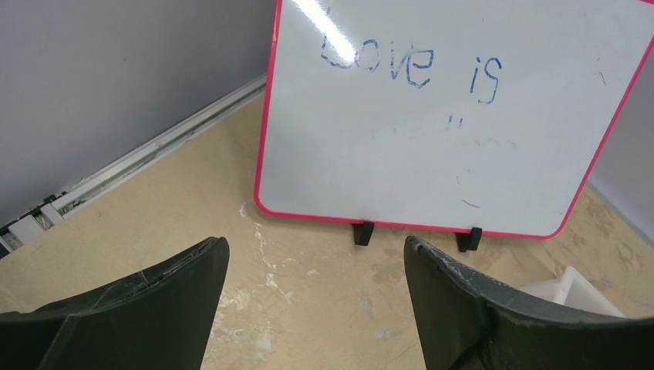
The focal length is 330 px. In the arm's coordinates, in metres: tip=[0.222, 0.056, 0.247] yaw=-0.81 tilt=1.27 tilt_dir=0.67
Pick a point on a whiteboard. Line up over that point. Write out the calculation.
Whiteboard: at (447, 116)
Spot straight below the gripper: (261, 298)
Gap right in the image ≈ 0.170 m
Gap up in the image ≈ 0.180 m
Image right, in the arm's axes = (cos(yaw), sin(yaw)) = (cos(-0.81), sin(-0.81)) = (0.689, -0.724)
Image up, in the arm's axes = (-sin(yaw), cos(yaw)) = (0.724, 0.689)
Move = gap right × image right + gap up × image up = 0.170 × (0.689, -0.724) + 0.180 × (0.724, 0.689) = (0.247, 0.001) m
New position = tip + move = (0.222, 0.056) + (0.247, 0.001) = (0.469, 0.057) m
Distance to move = √(0.247² + 0.001²) = 0.247 m
Lined up already (within 0.02 m)? 0.247 ≥ 0.02, so no
